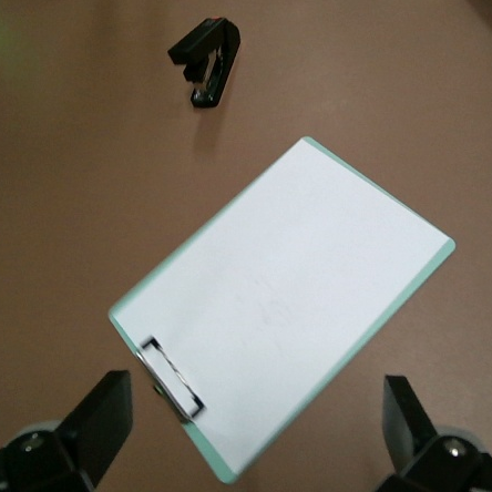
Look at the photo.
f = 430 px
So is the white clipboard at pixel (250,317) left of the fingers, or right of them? Left.
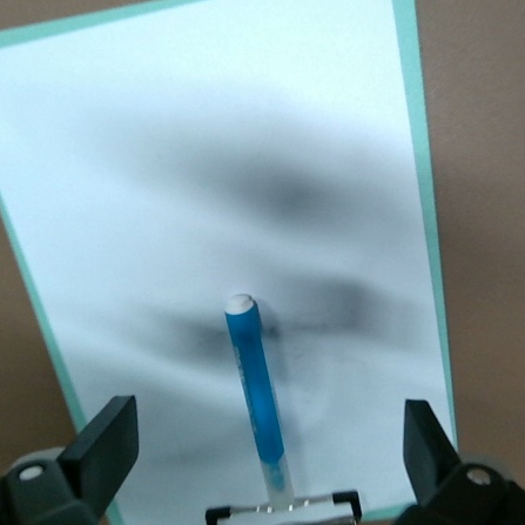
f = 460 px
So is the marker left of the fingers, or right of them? Left.
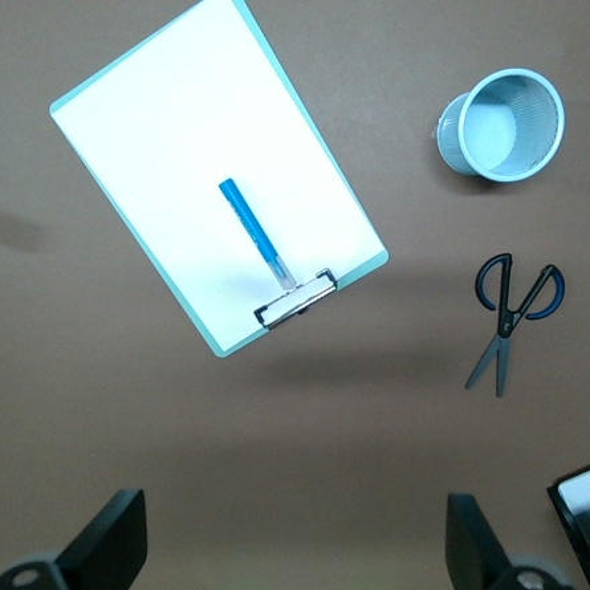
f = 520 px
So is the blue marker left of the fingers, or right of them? Left.
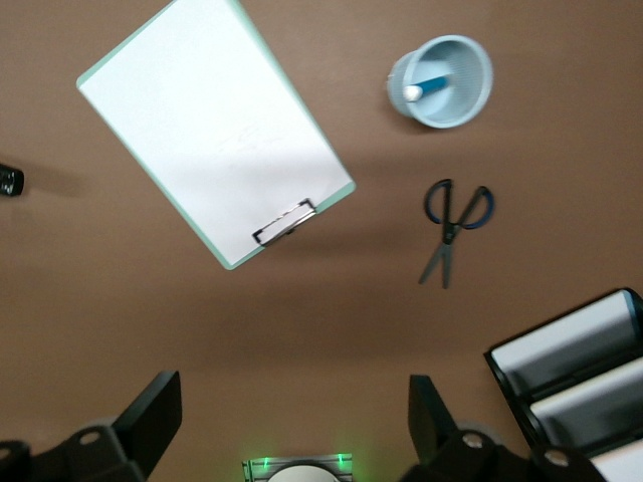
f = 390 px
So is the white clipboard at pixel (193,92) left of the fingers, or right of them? Left.
